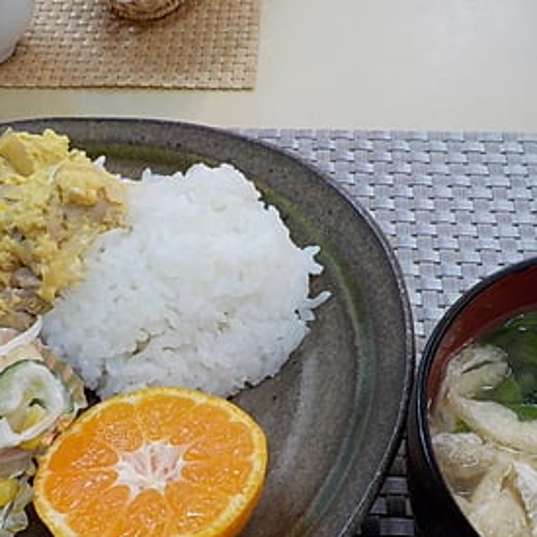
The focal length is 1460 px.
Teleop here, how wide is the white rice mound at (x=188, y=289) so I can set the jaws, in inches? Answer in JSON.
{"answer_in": 3.7}
